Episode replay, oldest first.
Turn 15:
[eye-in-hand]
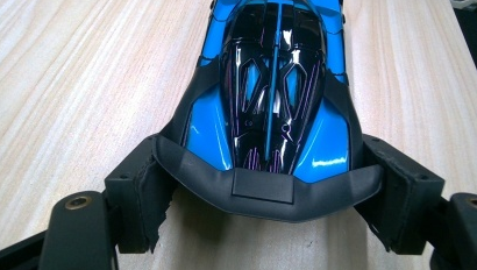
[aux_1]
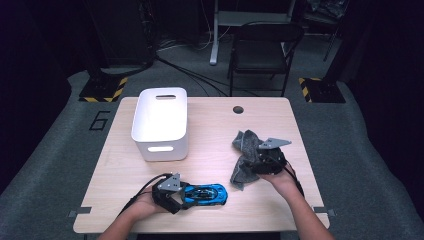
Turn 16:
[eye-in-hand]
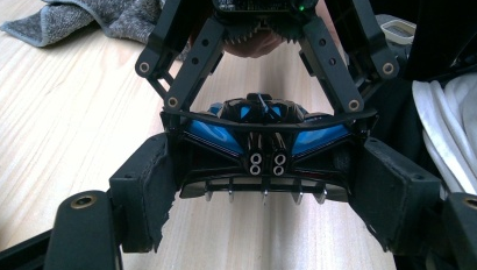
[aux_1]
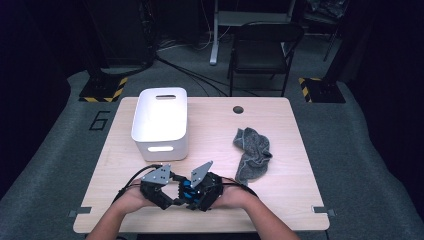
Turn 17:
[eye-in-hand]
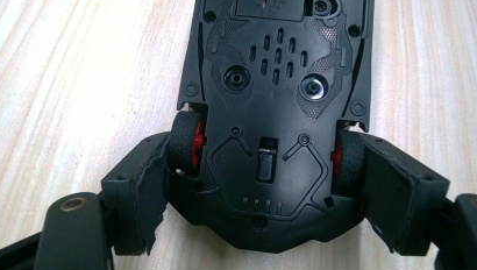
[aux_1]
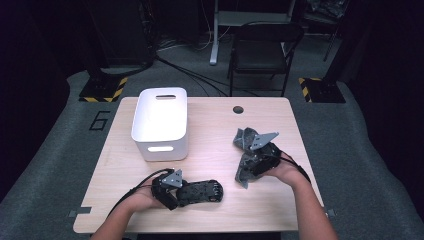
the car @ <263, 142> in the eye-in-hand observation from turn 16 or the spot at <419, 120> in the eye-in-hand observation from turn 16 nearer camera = car @ <263, 142> in the eye-in-hand observation from turn 16
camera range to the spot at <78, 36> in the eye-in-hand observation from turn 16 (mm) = 300
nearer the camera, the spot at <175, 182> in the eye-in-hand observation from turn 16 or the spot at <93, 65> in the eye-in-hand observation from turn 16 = spot at <175, 182> in the eye-in-hand observation from turn 16
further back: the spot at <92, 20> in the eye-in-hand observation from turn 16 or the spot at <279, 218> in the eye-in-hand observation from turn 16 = spot at <92, 20> in the eye-in-hand observation from turn 16
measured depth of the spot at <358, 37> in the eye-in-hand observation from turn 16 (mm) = 117
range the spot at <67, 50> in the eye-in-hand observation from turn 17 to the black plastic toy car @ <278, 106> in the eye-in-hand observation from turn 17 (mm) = 120
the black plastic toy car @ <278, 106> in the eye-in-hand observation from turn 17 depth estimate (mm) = 83
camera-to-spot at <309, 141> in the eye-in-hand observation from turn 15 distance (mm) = 74
